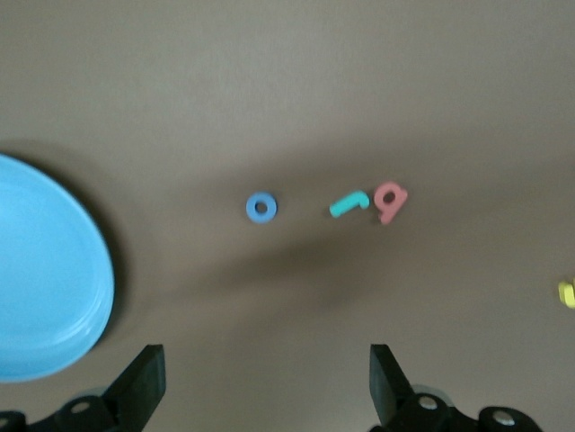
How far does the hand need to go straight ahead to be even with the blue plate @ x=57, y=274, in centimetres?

Around 13.3 cm

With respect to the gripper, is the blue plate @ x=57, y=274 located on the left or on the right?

Left

